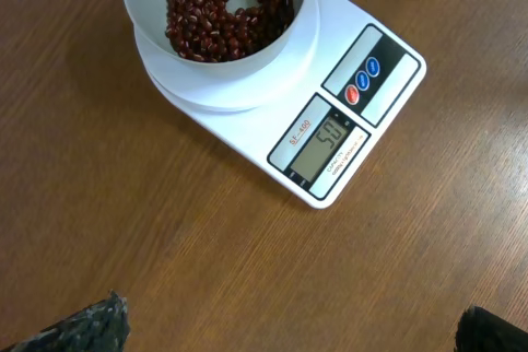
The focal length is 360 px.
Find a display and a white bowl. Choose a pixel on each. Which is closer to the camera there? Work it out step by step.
Display: pixel (327, 140), depth ≈ 28.1 cm
White bowl: pixel (230, 69), depth ≈ 23.7 cm
Comparison: 23.7 < 28.1
Closer: white bowl
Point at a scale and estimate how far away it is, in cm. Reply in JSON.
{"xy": [303, 114], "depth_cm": 28.0}
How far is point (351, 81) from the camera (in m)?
0.285
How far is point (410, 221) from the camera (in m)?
0.293
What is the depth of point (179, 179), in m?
0.298
